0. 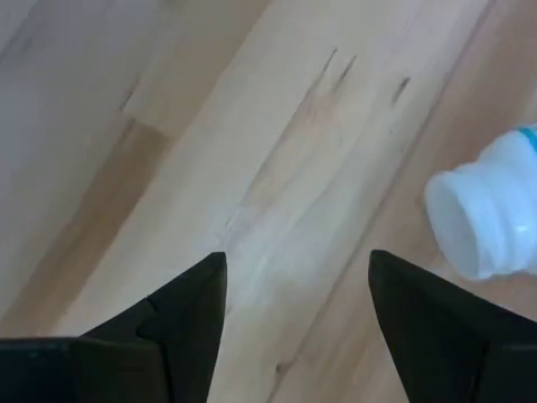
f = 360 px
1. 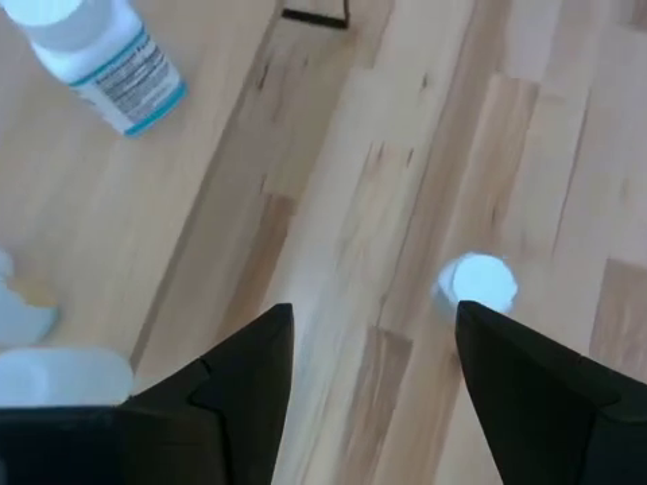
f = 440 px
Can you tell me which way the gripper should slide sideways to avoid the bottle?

right

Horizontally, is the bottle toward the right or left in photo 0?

right

